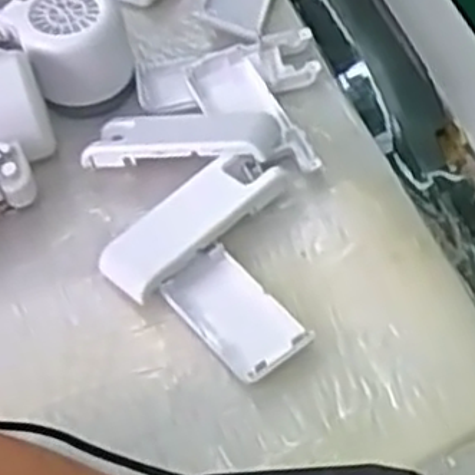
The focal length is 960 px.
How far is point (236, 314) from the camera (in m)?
0.453
